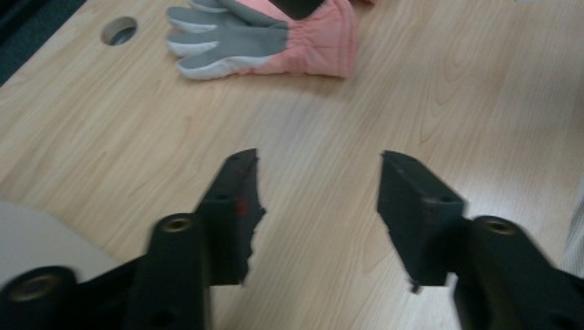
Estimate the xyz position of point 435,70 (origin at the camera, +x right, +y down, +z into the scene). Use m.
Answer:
(0.146, -0.096, 0.303)

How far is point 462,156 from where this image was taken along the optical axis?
26.6 centimetres

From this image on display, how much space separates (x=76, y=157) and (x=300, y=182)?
0.794 feet

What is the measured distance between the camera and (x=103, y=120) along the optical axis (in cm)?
33.0

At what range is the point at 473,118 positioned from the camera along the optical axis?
0.28 metres

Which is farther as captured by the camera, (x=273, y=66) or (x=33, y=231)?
(x=273, y=66)

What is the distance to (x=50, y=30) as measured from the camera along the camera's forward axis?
131.9cm

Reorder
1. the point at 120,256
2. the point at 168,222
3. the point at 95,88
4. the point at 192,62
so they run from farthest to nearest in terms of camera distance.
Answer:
the point at 95,88 > the point at 192,62 > the point at 120,256 > the point at 168,222

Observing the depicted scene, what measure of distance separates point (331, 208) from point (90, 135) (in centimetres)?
27.2

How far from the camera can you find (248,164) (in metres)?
0.10

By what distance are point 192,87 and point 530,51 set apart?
0.35 metres

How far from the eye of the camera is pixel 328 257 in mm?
247

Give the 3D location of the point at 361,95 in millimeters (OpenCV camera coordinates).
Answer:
(70, -71, 302)

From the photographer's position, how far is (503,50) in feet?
1.00

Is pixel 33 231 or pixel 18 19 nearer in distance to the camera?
pixel 33 231

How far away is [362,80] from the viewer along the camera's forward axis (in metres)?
0.31

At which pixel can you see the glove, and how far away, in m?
[276, 37], 0.295 m

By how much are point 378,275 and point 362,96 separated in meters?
0.17
